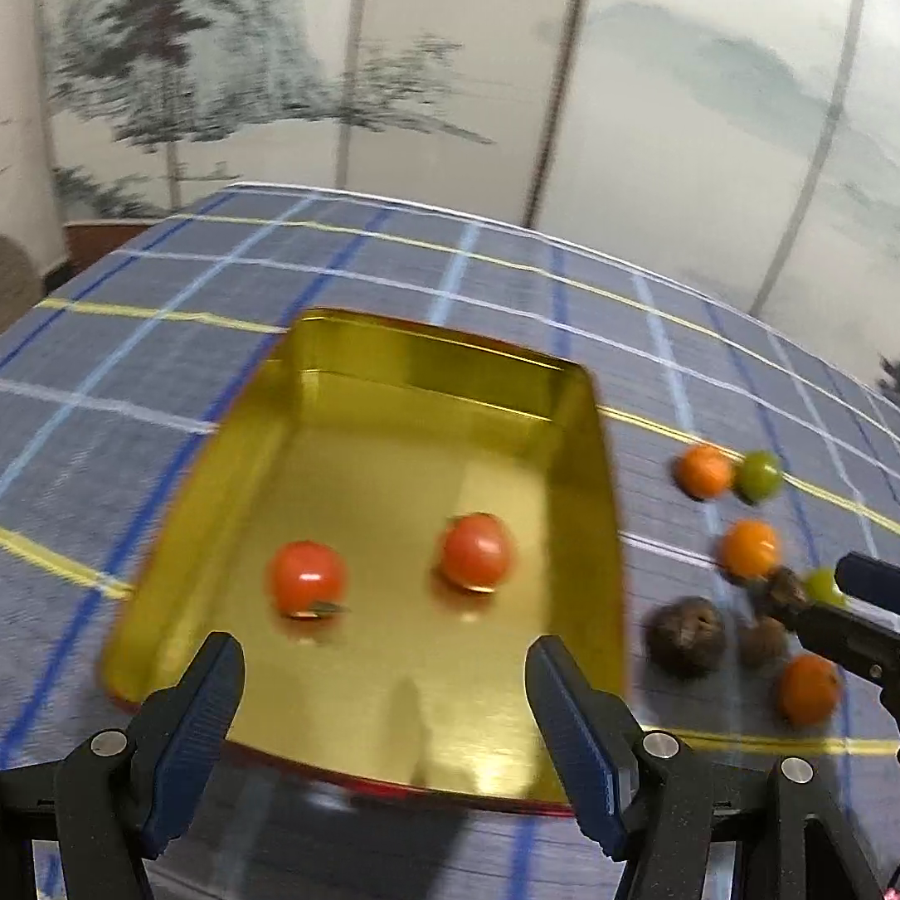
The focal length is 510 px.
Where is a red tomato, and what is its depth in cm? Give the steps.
Position in the image: (308, 580)
Opposite edges: (267, 579), (346, 579)
Apparent size = 346 − 267 = 79 px
Actual size ≈ 3.2 cm
Distance = focal length × actual size / apparent size = 510 × 3.2 / 79 = 20.7 cm
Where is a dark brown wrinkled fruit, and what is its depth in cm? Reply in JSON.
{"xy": [686, 632], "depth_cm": 19.9}
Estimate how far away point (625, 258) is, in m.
0.809
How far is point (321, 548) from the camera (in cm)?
20.6
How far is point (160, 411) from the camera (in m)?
0.287
